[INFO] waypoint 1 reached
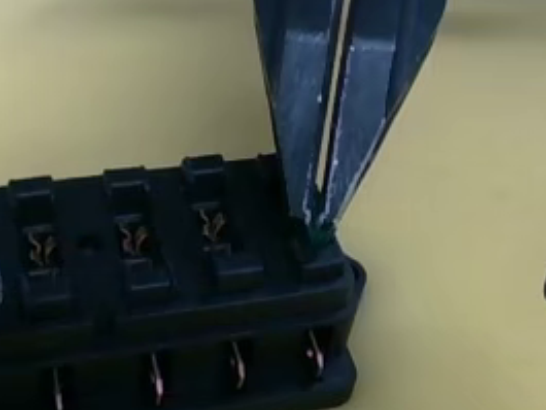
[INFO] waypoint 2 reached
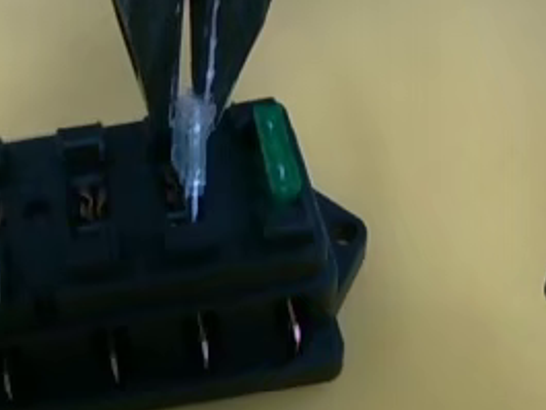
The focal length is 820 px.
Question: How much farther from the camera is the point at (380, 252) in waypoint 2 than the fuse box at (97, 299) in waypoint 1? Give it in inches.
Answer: 1.0 inches.

